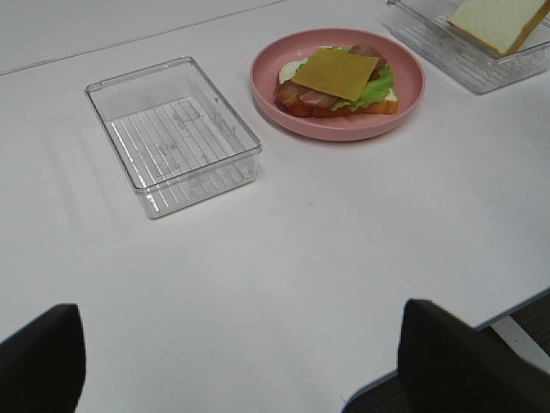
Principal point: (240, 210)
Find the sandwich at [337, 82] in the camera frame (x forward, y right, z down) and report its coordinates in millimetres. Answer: (546, 111, -146)
